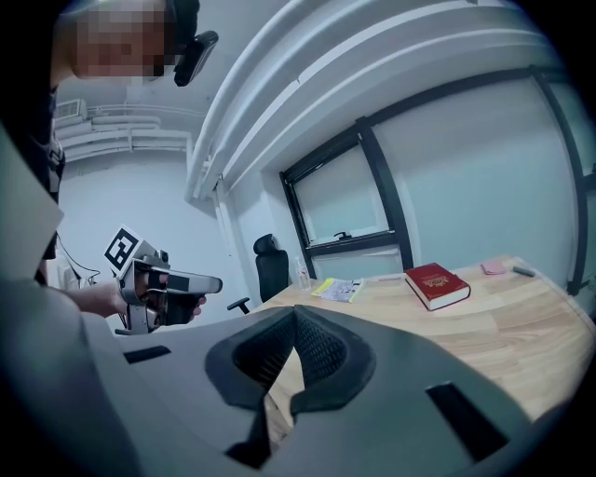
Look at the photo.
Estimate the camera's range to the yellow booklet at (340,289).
73 centimetres
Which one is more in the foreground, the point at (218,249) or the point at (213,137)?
the point at (213,137)
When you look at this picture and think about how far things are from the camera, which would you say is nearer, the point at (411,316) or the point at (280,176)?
the point at (411,316)
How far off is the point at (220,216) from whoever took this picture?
165 centimetres
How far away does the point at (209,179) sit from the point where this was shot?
141 centimetres
